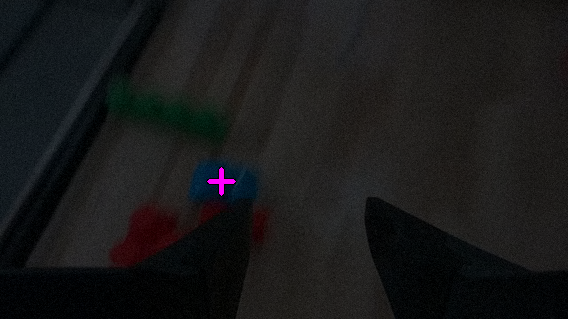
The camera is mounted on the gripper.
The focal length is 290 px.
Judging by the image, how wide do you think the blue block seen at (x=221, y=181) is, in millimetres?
Approx. 37mm
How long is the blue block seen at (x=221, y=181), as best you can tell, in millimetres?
Approx. 60mm
